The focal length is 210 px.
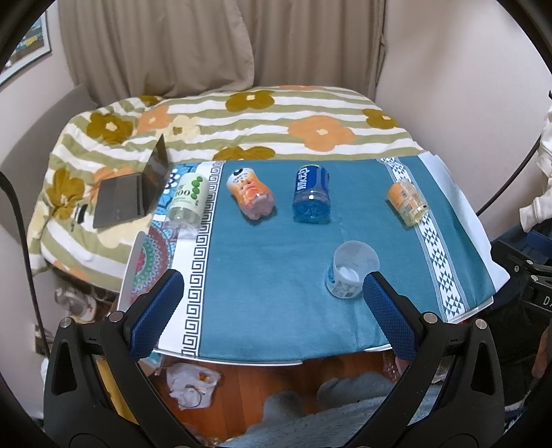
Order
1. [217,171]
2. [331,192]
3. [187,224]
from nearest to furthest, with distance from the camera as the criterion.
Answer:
1. [187,224]
2. [331,192]
3. [217,171]

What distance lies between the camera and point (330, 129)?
86.8 centimetres

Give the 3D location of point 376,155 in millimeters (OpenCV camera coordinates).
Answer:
(402, -215, 745)

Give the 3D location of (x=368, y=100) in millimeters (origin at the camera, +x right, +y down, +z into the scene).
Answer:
(599, -707, 1127)

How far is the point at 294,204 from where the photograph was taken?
0.340 metres

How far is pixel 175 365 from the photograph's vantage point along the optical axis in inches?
27.89

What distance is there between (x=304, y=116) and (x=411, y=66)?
74.7cm

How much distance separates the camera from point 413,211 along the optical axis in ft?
1.056

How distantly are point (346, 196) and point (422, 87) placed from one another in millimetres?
985

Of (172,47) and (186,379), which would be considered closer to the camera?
(186,379)

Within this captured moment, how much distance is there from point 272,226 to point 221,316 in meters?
0.171

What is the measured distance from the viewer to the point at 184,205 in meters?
0.319

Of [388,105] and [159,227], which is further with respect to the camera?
[388,105]

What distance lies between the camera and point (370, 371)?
722 millimetres

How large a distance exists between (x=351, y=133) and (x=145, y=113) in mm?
1188

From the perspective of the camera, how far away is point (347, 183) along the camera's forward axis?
42.7 cm

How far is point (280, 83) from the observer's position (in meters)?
1.271

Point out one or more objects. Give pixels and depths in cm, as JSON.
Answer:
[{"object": "table", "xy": [262, 358], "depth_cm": 23.1}, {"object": "teal cloth", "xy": [269, 269], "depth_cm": 31.6}, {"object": "green-dotted bottle", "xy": [186, 202], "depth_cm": 32.4}, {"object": "blue bottle", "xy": [311, 193], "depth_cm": 32.8}, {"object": "cup", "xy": [352, 271], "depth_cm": 29.7}]
